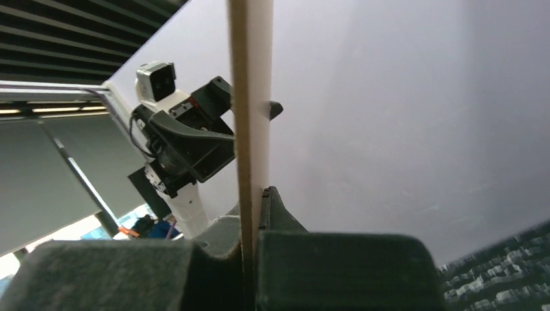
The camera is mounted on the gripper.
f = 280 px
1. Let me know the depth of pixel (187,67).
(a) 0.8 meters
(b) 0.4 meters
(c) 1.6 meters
a
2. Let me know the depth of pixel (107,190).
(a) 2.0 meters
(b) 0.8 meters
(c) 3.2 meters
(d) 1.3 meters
c
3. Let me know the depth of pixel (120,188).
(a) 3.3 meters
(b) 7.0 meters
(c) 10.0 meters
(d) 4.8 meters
a
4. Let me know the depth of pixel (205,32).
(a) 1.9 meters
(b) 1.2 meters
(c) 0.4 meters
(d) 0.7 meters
d
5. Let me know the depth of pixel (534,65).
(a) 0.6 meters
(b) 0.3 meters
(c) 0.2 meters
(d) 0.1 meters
a
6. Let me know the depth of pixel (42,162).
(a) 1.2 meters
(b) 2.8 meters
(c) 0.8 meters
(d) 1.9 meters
b
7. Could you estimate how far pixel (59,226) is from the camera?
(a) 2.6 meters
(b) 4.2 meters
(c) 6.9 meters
a
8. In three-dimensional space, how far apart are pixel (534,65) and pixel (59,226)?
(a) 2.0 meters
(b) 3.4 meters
b
